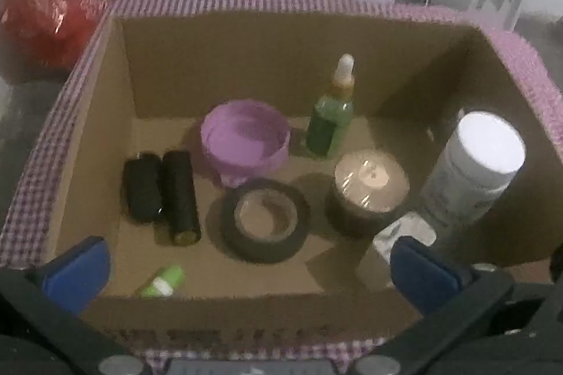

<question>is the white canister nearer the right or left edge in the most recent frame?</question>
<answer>right</answer>
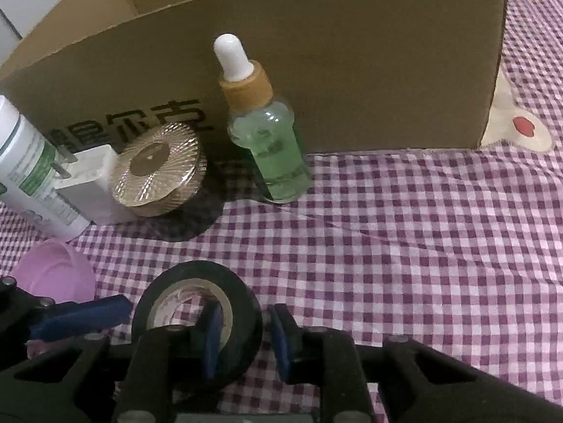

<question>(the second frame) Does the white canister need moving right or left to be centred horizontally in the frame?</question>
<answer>right</answer>
